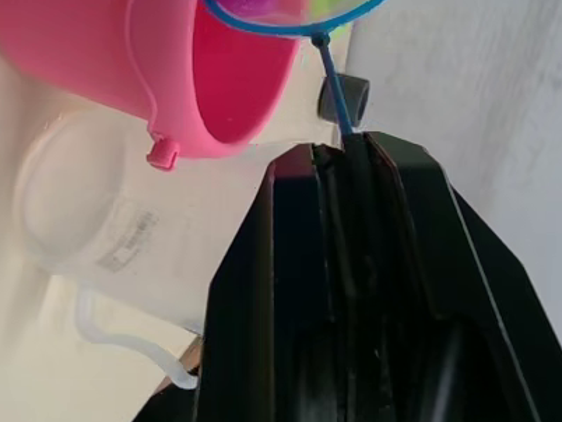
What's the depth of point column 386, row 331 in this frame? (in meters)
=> 0.066
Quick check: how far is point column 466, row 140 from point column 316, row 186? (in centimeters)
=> 78.7
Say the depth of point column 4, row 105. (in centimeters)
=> 23.3
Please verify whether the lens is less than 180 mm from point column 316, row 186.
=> Yep
